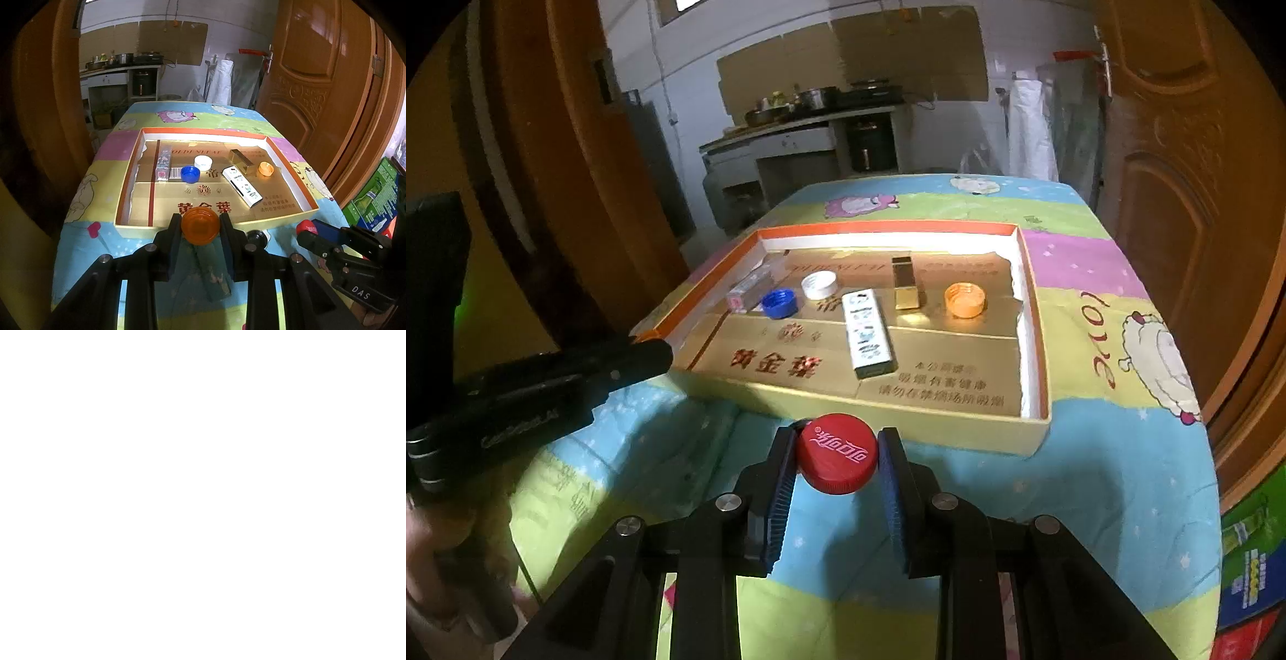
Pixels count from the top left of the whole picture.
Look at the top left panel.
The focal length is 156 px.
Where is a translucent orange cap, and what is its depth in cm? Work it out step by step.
Location: (200, 225)
Opposite edges: (200, 206), (200, 245)
Size in pixels = 245 - 206 = 39 px
True size ≈ 3.1 cm
Distance = focal length × true size / size in pixels = 156 × 3.1 / 39 = 12.4 cm
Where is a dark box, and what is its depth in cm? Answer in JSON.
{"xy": [213, 276], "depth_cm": 14.2}
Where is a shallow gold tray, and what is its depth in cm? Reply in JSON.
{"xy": [286, 220], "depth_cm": 19.3}
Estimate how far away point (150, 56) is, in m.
1.155
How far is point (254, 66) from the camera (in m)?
1.144
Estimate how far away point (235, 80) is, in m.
1.582
